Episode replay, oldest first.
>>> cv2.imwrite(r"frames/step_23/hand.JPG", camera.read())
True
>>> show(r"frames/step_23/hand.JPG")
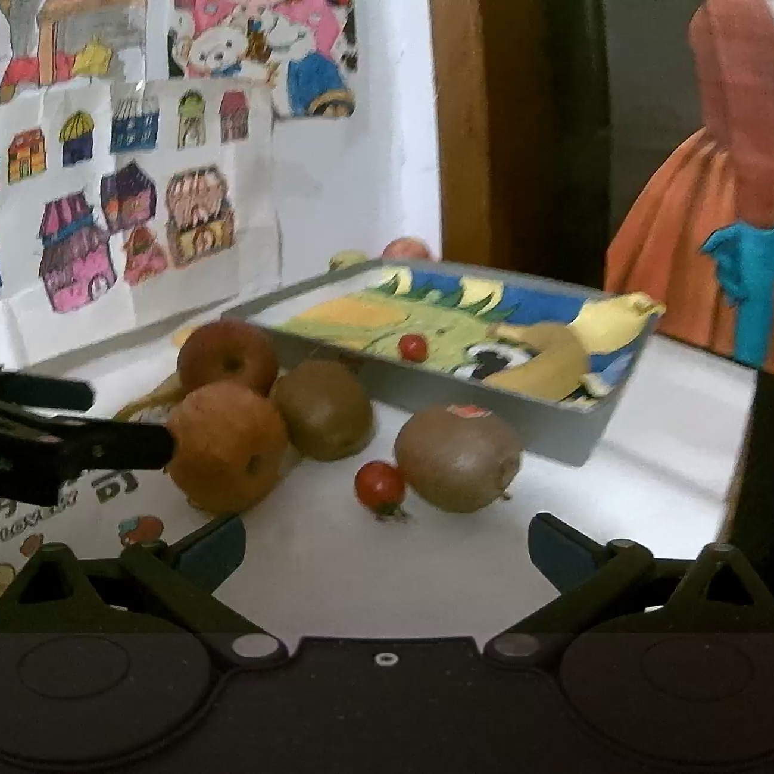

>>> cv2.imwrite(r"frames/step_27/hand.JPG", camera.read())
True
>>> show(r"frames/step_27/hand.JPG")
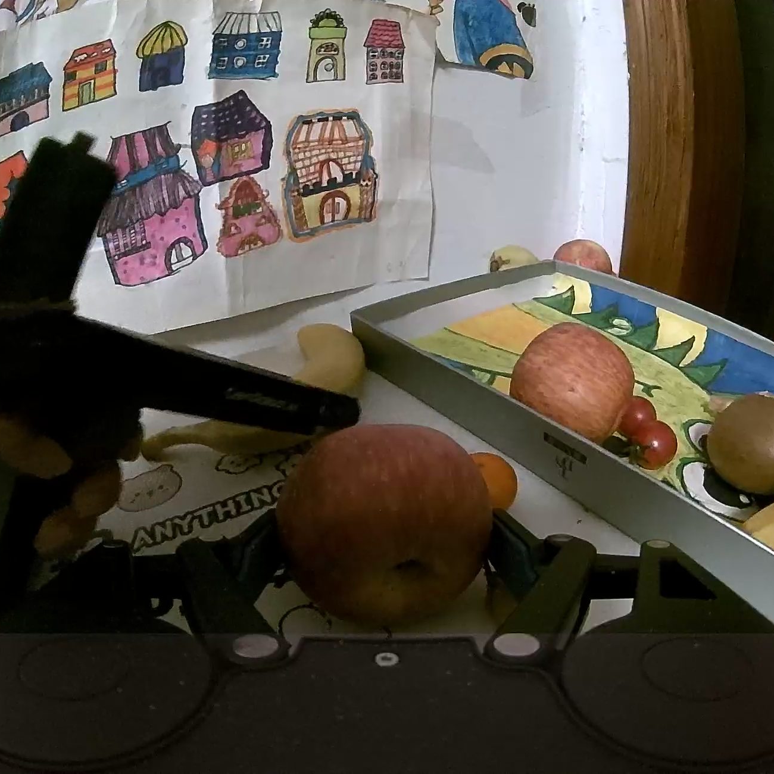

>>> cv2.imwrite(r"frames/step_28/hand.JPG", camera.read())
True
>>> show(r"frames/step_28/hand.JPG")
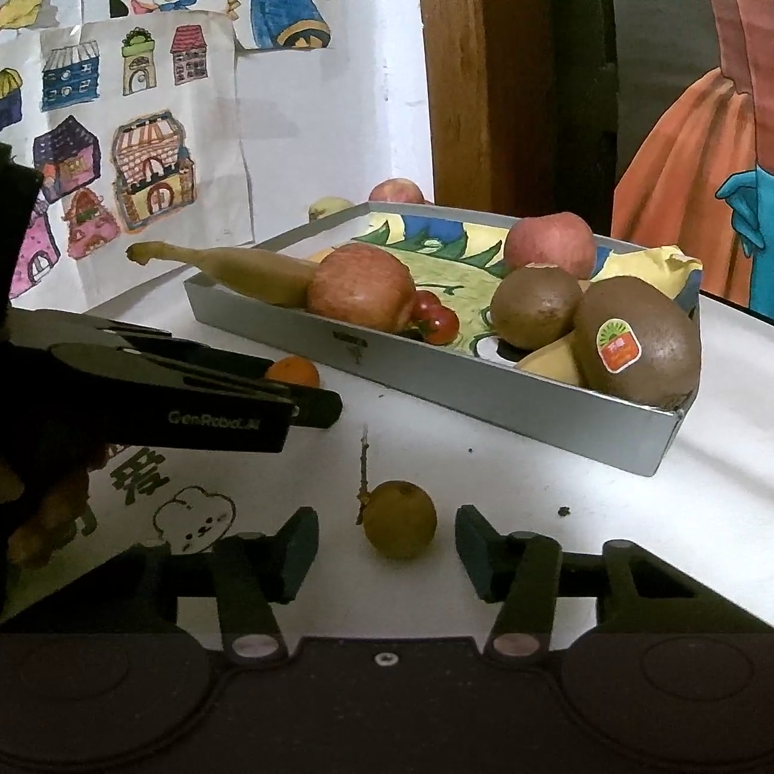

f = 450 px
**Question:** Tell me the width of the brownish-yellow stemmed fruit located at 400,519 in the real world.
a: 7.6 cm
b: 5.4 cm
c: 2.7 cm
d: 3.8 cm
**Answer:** c

